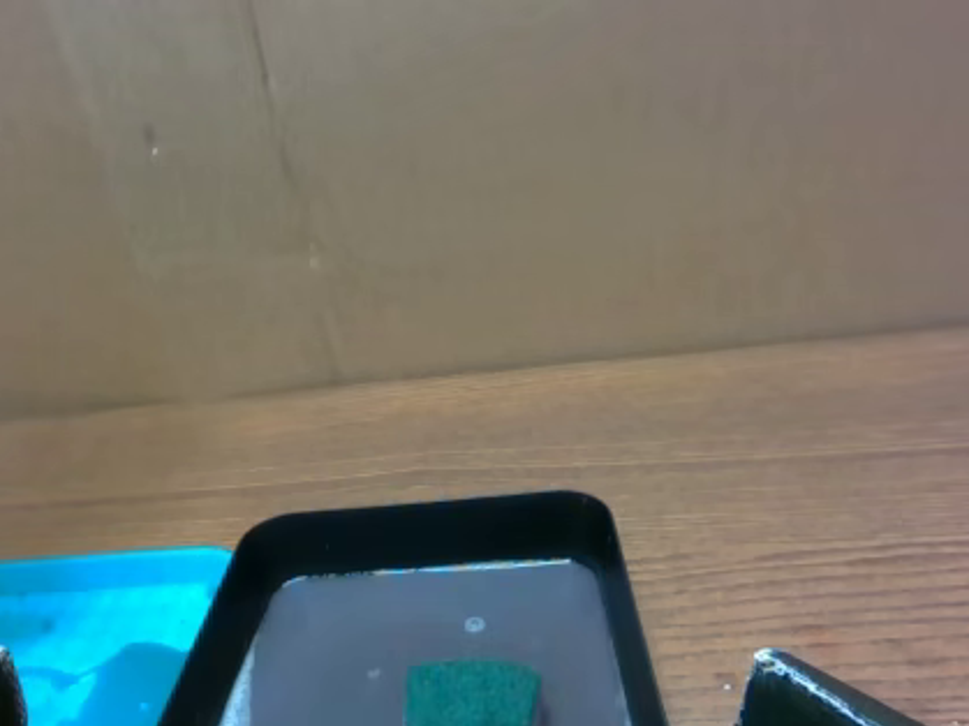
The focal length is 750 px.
Compute the left/right, up/down and forward/back components of the move to the sponge seen at column 468, row 720, in the hand frame. (Unit: millimetres) Roughly is fine. -> The fingertips need to go 33 millimetres right, 147 millimetres down and 133 millimetres forward.
